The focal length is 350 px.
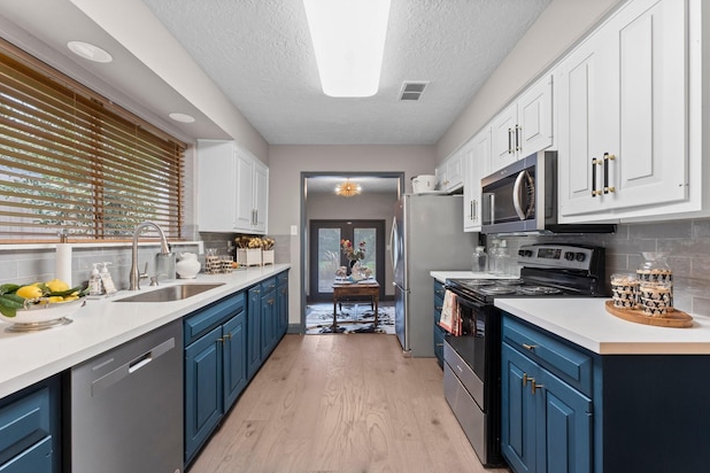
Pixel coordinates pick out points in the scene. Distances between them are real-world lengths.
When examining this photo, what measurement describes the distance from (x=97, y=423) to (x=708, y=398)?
73.7 inches

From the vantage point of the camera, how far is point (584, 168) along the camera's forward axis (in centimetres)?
156

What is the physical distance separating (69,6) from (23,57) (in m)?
0.45

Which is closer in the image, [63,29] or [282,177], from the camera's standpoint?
[63,29]

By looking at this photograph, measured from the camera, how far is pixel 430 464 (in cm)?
182

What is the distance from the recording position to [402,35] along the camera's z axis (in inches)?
84.0

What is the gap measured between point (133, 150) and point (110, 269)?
0.88 metres

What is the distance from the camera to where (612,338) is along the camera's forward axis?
3.52ft

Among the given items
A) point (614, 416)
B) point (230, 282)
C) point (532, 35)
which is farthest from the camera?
point (230, 282)

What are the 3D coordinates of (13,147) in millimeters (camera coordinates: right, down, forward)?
(-1514, -394, 1535)

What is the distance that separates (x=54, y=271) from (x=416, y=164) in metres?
3.74

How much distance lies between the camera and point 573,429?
118 cm

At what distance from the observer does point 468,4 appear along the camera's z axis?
6.09 feet

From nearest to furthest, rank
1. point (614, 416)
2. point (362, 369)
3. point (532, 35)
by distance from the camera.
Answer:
point (614, 416) → point (532, 35) → point (362, 369)

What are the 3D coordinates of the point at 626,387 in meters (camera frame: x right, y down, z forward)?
(0.83, 0.46, 1.07)

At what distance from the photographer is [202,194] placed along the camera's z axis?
10.6 feet

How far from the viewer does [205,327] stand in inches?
72.0

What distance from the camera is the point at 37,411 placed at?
887 mm

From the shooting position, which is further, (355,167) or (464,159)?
(355,167)

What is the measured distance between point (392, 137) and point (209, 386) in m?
3.22

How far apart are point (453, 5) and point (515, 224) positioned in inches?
49.3

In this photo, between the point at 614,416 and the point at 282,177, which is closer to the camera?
the point at 614,416

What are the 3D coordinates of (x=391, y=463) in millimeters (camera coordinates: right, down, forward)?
(189, 1193, 1831)
